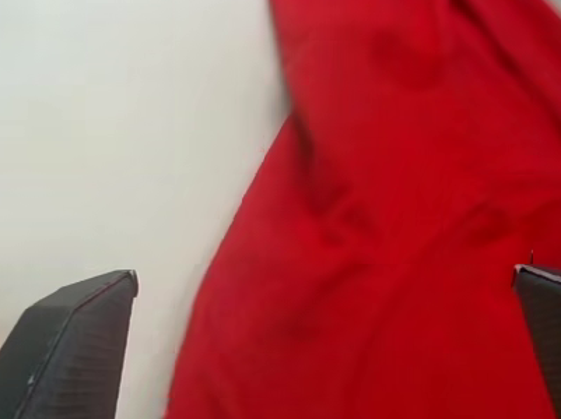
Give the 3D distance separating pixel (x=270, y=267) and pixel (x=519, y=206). About 110 mm, straight-line.
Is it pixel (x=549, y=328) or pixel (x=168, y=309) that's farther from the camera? Pixel (x=168, y=309) is deeper.
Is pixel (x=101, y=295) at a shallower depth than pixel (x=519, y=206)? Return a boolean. True
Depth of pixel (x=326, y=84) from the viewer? Estimated at 252 mm.
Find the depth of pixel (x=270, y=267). Approximately 176 mm.
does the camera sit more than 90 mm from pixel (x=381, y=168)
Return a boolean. True
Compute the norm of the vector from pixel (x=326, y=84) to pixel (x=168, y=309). About 136 mm.
